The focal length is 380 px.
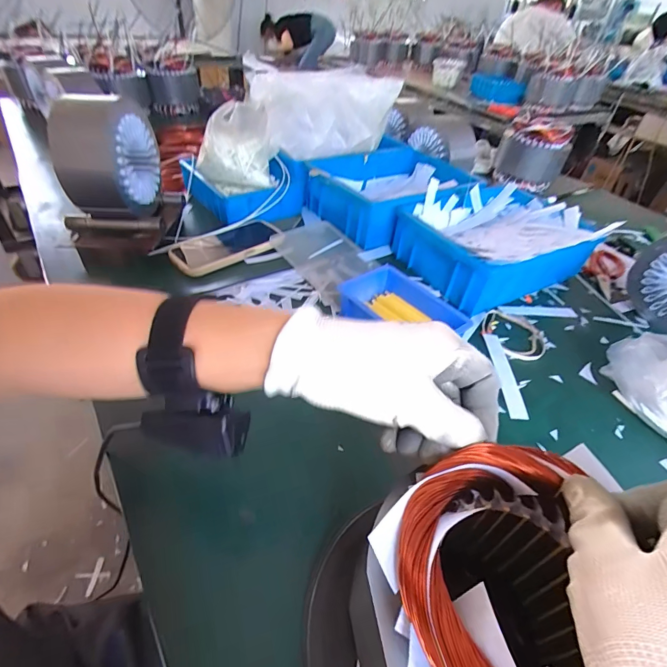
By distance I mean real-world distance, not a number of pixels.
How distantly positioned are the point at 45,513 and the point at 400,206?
1.257 m

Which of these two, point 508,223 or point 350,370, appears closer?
point 350,370

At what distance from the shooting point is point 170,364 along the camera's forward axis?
0.747 feet

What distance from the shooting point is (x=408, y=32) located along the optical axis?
1.918 metres

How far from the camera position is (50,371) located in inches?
9.84

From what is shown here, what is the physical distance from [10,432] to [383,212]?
135.3 cm

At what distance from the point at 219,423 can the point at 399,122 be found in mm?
881

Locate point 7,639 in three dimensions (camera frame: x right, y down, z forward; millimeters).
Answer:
(-290, 271, 339)

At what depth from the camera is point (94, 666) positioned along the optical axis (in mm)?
346

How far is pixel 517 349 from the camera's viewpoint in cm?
49.8

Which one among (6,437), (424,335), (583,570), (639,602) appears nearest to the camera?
(639,602)

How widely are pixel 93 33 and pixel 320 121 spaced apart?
1.048 metres

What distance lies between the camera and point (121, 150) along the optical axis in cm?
49.4

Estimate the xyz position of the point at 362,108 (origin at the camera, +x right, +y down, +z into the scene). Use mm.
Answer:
(53, -408, 693)

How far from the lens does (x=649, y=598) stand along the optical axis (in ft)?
0.426

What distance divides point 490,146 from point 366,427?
1026 mm

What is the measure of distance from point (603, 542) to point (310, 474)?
275 millimetres

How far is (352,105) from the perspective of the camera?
2.247 ft

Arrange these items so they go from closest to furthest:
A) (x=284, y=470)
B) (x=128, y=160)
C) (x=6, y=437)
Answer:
(x=284, y=470)
(x=128, y=160)
(x=6, y=437)

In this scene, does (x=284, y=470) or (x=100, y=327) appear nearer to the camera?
(x=100, y=327)

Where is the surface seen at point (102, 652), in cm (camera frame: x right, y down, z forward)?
(-21.2, 29.3, 35.0)

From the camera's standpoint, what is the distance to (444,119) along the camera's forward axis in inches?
29.50

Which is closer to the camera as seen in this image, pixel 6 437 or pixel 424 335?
pixel 424 335
